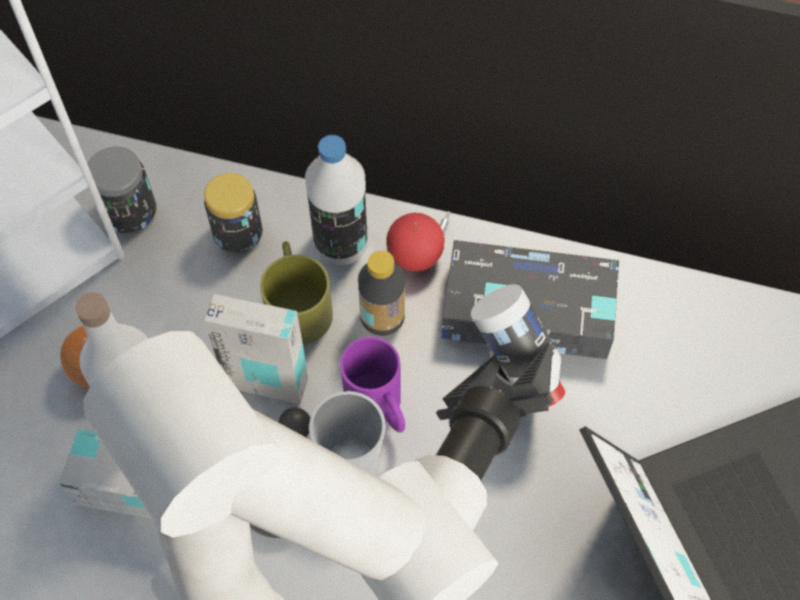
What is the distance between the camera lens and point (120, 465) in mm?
792

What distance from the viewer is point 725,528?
1347mm

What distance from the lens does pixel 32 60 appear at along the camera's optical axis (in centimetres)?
205.6

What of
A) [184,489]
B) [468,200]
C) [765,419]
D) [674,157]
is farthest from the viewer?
[468,200]

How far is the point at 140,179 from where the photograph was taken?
148.2cm

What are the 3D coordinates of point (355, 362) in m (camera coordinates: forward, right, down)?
(1.405, -0.052, 0.073)

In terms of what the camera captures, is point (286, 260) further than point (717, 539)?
Yes

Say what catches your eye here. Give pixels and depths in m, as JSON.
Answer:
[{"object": "jar", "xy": [233, 212], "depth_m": 1.450}]

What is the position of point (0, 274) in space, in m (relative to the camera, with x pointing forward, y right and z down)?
(1.500, -0.497, -0.032)

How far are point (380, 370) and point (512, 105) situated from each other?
0.559 meters

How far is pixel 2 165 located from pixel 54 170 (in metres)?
0.061

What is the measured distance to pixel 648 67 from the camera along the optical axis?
1.650 m

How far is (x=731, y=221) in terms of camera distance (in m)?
1.906

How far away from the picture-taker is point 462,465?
98.6 centimetres

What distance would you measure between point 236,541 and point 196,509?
0.511 ft

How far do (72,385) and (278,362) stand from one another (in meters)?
0.282

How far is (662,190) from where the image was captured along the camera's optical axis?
6.184ft

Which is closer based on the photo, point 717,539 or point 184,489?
point 184,489
